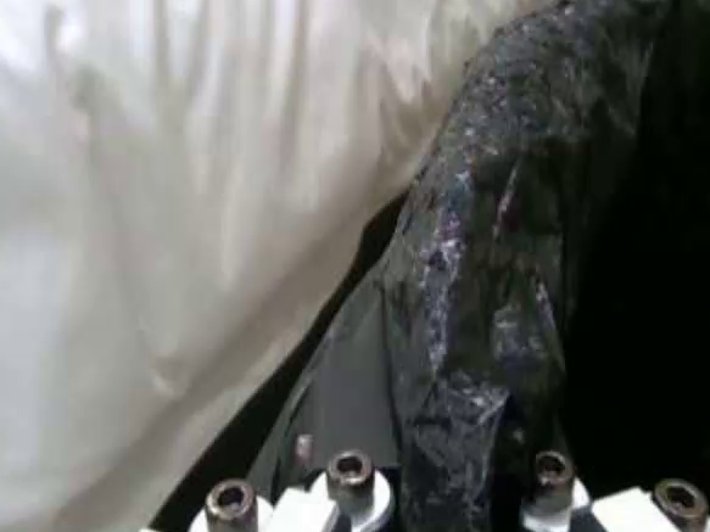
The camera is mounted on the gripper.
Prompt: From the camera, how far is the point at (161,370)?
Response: 0.339 metres

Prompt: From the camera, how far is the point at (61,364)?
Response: 0.288 metres

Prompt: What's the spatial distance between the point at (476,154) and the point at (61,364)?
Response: 0.242 metres

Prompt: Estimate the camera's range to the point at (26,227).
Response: 0.283 metres

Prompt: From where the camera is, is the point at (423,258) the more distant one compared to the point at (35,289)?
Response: no

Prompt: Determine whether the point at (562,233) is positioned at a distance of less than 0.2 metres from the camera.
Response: yes

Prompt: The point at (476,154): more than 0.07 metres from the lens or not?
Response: yes

